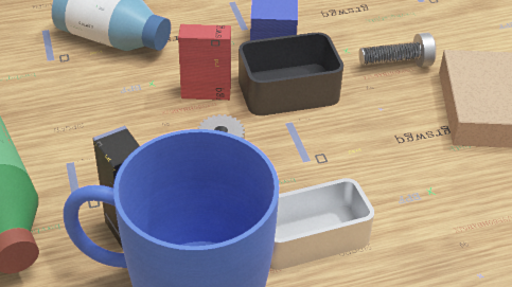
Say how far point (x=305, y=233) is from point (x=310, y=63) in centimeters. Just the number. 22.3
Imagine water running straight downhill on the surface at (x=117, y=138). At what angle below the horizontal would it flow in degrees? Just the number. 0
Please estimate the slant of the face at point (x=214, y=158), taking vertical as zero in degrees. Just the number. 1
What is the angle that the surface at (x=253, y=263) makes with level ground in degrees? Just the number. 88
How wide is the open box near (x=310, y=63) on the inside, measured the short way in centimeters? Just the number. 5.2
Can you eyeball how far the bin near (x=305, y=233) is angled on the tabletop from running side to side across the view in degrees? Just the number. 19
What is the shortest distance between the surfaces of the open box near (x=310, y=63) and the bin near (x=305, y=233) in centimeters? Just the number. 11.2
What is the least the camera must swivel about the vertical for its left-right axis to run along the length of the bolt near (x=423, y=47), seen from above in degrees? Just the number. 10
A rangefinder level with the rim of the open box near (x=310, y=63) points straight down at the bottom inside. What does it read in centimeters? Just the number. 3.4
